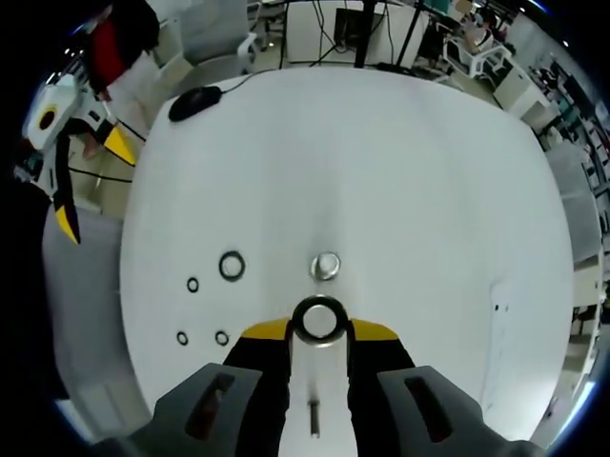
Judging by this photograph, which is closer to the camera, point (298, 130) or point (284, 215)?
point (284, 215)

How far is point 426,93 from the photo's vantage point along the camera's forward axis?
0.972 feet

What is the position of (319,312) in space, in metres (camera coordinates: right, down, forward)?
(0.008, 0.085, 0.205)

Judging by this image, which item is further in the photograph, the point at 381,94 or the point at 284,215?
the point at 381,94

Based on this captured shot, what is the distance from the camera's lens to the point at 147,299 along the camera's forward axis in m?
0.20

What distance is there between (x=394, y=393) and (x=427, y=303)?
200 mm

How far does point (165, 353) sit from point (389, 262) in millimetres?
319

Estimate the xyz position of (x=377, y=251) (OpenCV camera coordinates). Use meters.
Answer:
(0.074, 0.021, 0.220)

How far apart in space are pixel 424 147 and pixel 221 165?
301 mm

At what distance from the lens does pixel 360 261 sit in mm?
218

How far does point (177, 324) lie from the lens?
0.645 ft

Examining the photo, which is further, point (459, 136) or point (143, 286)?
point (459, 136)

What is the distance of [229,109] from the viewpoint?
0.28 m

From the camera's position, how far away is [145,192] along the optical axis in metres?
0.24

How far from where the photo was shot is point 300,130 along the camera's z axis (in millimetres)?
260

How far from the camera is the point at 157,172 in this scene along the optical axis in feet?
0.82

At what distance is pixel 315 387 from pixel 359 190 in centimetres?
24.0

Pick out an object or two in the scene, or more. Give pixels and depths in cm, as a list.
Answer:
- large washer (318,320): 20.3 cm
